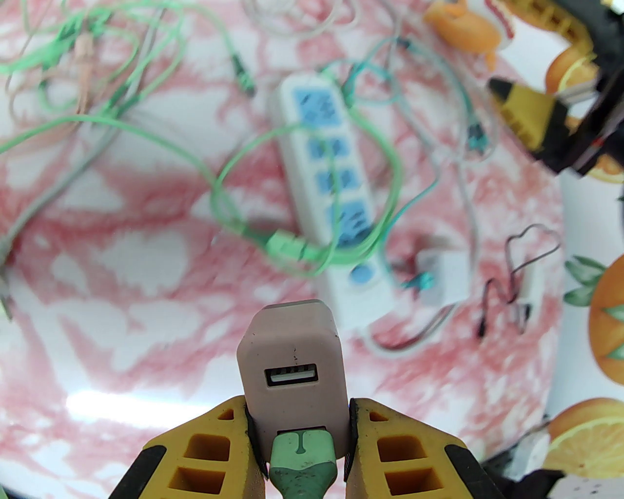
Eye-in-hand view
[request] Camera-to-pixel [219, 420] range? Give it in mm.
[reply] 74 millimetres
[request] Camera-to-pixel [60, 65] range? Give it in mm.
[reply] 162 millimetres
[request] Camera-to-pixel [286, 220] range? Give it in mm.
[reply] 236 millimetres
